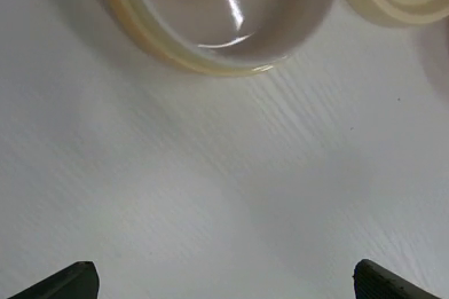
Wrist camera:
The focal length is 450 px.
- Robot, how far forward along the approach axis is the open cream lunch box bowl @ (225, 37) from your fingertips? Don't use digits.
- sixteen centimetres
